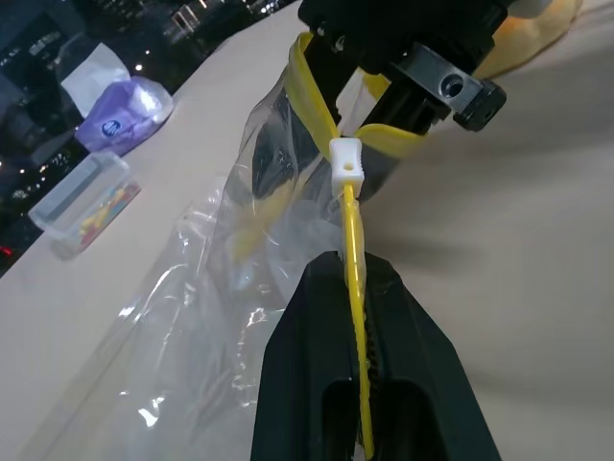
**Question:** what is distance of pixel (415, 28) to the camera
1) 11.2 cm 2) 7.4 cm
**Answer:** 1

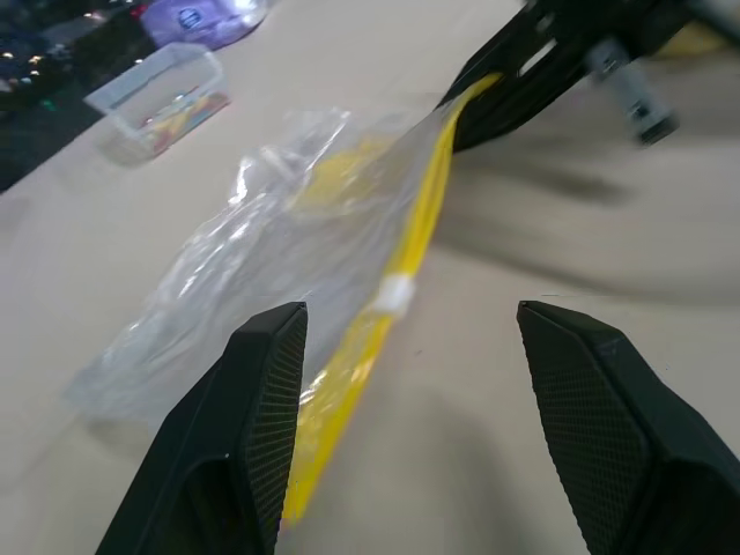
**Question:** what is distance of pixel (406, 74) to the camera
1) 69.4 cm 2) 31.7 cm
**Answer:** 2

